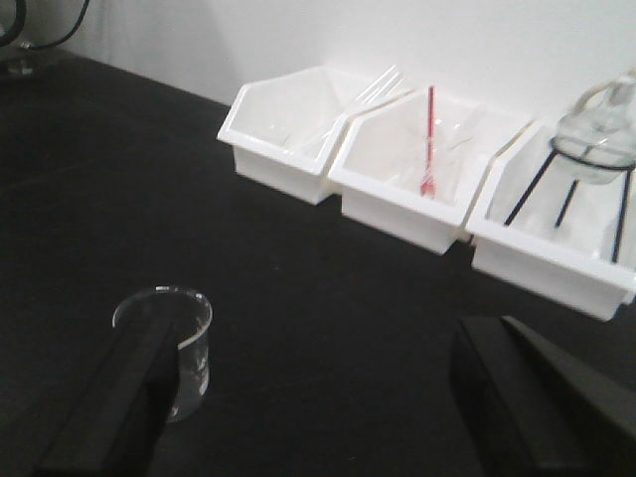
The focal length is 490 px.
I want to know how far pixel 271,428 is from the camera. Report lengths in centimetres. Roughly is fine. It's roughly 33 cm from the lens.
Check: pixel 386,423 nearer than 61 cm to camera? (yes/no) yes
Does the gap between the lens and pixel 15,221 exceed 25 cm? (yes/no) yes
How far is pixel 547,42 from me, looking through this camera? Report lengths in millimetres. The depth is 587 mm.
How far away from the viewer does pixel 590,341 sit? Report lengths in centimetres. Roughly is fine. It's about 44 cm away.
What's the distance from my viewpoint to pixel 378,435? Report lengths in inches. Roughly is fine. Approximately 13 in.
